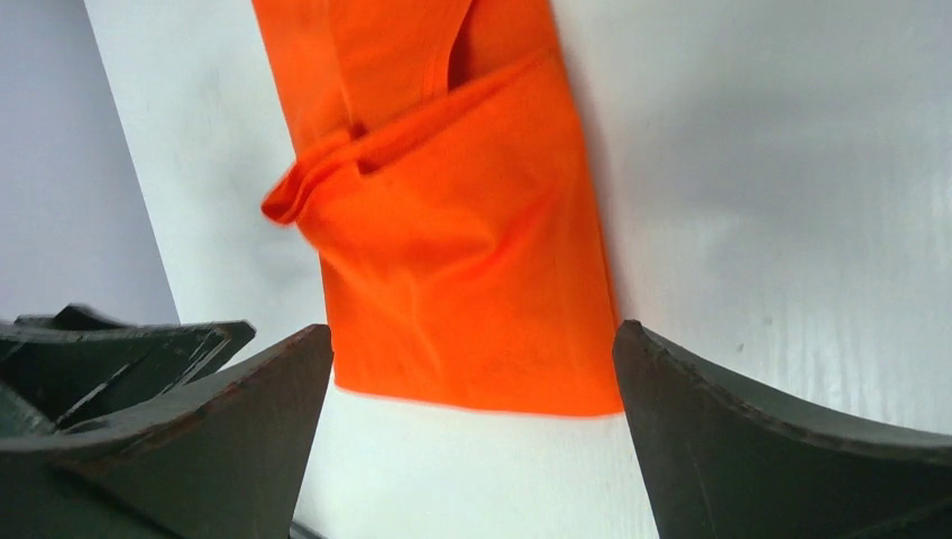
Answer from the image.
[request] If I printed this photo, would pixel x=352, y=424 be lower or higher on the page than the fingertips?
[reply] In the photo, pixel x=352, y=424 appears lower than the fingertips.
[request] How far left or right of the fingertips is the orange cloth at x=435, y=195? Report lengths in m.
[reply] The off-center distance of the orange cloth at x=435, y=195 from the gripper centerline is 0.019 m to the left.
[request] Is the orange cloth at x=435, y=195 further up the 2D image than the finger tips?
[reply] Yes.
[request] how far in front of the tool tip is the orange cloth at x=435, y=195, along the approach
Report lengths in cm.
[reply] The approach depth from the fingertips to the orange cloth at x=435, y=195 is about 11.6 cm.
